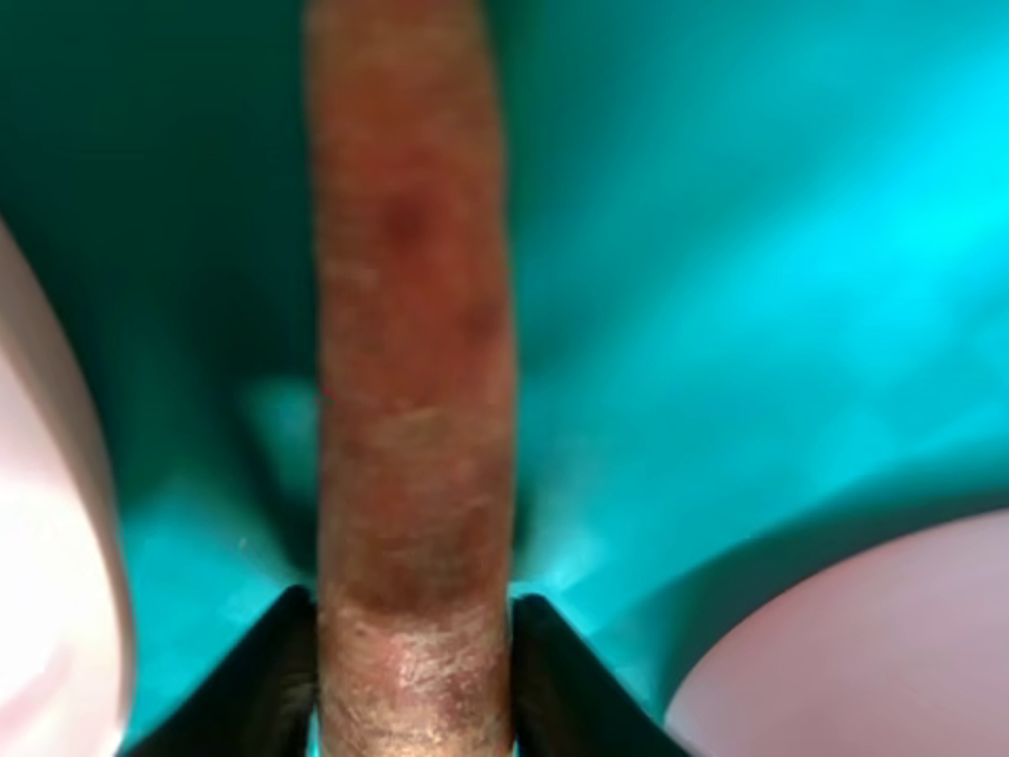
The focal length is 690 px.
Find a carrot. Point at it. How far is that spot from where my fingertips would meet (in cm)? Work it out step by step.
Where the fingertips would meet: pixel (409, 621), depth: about 9.5 cm
Carrot: pixel (402, 101), depth: about 5.9 cm
Ahead = object depth - fingertip depth = 5.9 - 9.5 = -3.6 cm
Right of the fingertips: about 0.0 cm
Down from the fingertips: about -5.8 cm
Total distance = sqrt(ahead^2 + right^2 + down^2) = sqrt((-3.6)^2 + 0.0^2 + (-5.8)^2) = 6.8 cm
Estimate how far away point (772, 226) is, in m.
0.070
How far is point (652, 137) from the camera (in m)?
0.065
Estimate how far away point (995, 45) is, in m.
0.061
